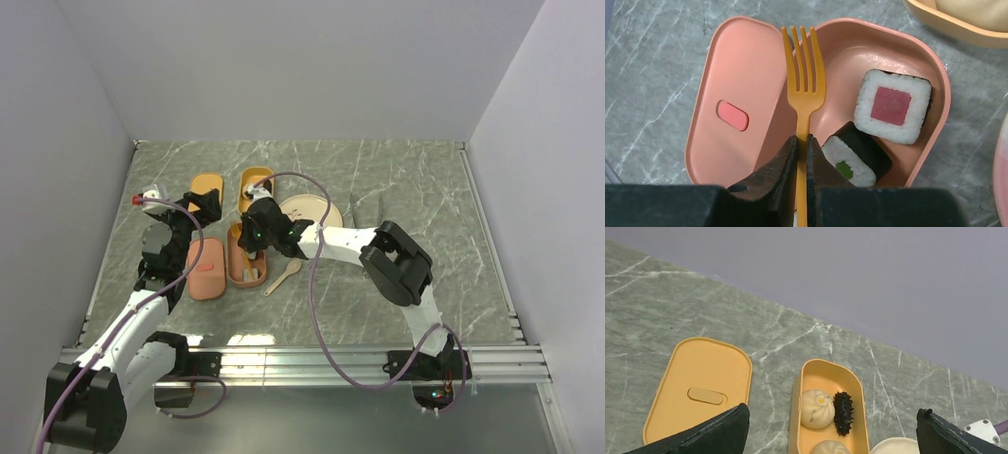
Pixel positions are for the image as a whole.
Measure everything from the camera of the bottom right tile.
(1) The orange oval lunch box tray at column 829, row 371 closer than 15 cm to the fingertips?
Solution: no
(2) The flat orange oval lid at column 697, row 388 closer than 55 cm to the fingertips?
Solution: yes
